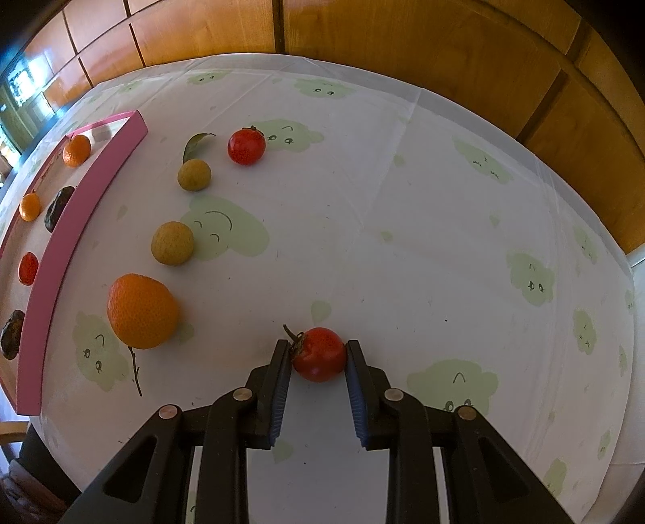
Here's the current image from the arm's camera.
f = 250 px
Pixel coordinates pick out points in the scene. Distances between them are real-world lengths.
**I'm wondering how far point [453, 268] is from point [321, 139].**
14.0 centimeters

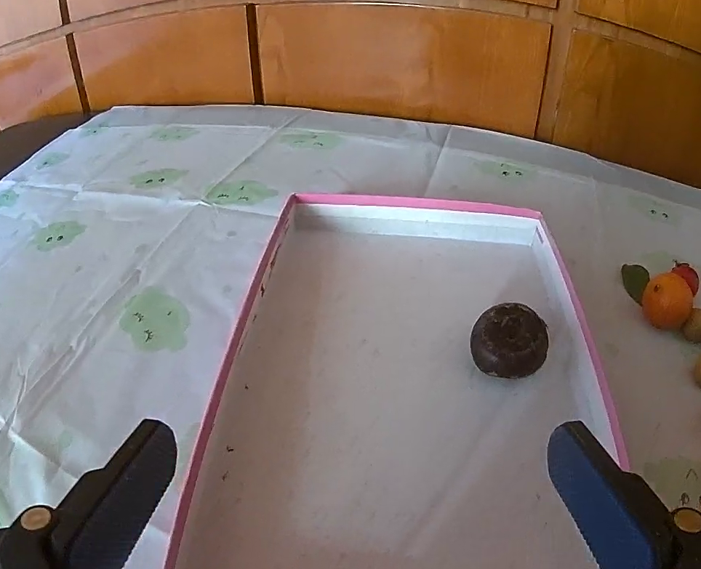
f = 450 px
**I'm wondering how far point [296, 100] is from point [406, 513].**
53.5 centimeters

